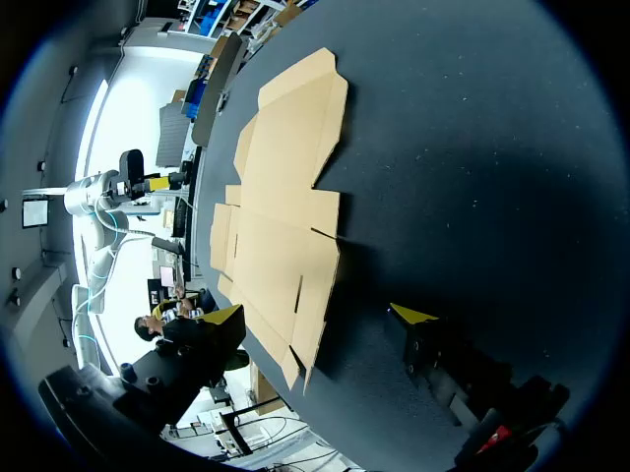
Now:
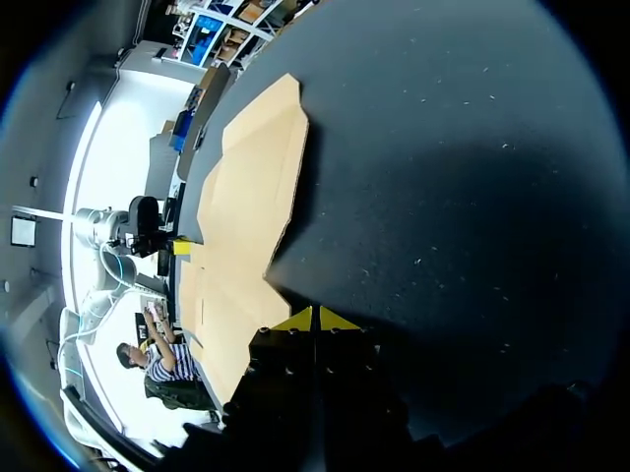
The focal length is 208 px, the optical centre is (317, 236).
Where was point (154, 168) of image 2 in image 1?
[165, 136]
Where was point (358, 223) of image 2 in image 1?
[383, 140]
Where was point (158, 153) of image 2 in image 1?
[170, 122]
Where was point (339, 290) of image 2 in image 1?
[372, 180]
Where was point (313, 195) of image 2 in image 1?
[352, 127]
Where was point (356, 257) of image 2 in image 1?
[382, 158]
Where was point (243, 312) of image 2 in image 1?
[288, 223]
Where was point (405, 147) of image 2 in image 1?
[409, 100]
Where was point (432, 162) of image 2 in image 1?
[425, 107]
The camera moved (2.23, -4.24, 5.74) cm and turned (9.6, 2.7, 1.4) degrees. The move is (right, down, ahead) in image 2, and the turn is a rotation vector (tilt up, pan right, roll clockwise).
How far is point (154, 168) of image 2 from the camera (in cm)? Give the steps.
Same point in image 1: (165, 136)
Lens distortion: too large to triangulate
Depth ≈ 214.5 cm
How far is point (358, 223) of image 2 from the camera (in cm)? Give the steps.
Same point in image 1: (383, 140)
Lens distortion: too large to triangulate
Depth ≈ 9.1 cm
